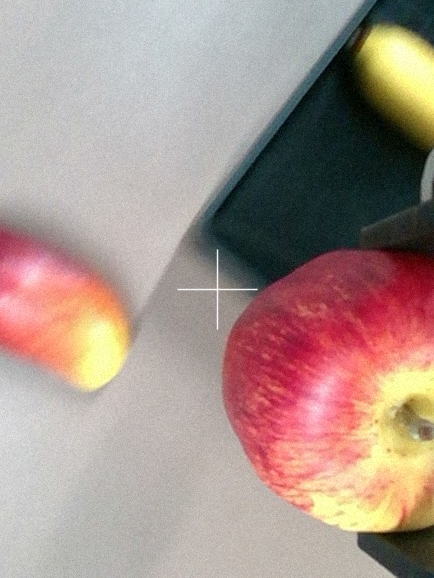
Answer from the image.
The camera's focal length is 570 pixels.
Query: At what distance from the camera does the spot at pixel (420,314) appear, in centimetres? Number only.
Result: 12.9
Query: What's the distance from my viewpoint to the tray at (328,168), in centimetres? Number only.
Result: 40.1
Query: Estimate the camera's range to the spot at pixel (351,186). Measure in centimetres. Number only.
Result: 40.6
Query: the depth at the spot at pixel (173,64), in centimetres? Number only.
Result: 37.5
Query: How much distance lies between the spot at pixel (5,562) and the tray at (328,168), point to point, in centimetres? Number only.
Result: 34.8
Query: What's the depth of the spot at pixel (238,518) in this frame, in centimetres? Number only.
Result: 39.9
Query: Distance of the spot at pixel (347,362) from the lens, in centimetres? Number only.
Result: 12.6
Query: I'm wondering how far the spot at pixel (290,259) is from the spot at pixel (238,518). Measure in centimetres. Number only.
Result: 19.1
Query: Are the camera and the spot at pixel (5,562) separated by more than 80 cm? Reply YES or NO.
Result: NO.
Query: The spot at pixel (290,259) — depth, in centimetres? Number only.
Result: 39.7
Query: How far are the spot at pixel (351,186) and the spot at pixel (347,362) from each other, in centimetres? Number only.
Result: 29.9
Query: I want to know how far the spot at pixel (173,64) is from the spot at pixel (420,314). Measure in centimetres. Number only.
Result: 29.5
